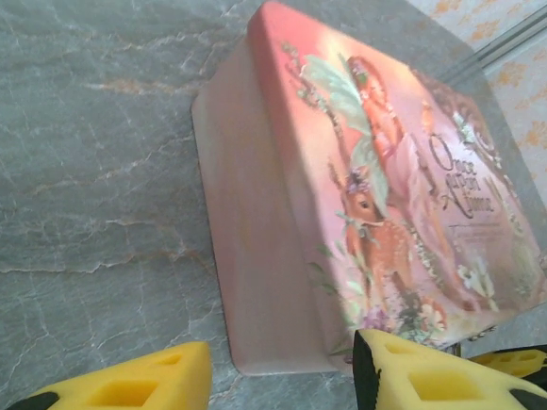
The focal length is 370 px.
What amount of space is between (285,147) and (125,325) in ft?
0.353

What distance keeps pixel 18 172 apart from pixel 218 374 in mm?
133

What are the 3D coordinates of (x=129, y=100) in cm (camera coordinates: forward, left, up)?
(21.4, 8.3, 6.0)

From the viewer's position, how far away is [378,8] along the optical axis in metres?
0.517

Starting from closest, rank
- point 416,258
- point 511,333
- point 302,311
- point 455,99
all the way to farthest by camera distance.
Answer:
point 302,311 → point 416,258 → point 455,99 → point 511,333

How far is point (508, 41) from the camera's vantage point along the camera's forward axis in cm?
73.7

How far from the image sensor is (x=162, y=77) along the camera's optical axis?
0.772 feet

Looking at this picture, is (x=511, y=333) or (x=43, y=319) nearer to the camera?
(x=43, y=319)

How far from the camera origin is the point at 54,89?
189mm

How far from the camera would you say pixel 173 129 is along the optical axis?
0.738 ft

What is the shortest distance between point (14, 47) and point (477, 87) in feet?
2.342

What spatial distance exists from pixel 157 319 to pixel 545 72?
0.844 meters

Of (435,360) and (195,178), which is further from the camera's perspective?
(195,178)

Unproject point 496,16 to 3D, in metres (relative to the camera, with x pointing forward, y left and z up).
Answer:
(0.692, -0.418, 0.354)

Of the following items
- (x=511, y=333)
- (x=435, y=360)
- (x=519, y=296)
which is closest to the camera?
(x=435, y=360)

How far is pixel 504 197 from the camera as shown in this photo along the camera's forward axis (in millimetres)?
280

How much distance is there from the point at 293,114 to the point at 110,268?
0.110 metres

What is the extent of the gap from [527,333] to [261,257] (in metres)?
0.403

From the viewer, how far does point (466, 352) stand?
12.80 inches

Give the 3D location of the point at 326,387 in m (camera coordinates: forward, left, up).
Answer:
(0.220, -0.032, -0.110)

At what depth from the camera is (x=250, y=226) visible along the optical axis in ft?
0.591

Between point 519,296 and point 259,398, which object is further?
point 519,296

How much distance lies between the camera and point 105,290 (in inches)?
6.59
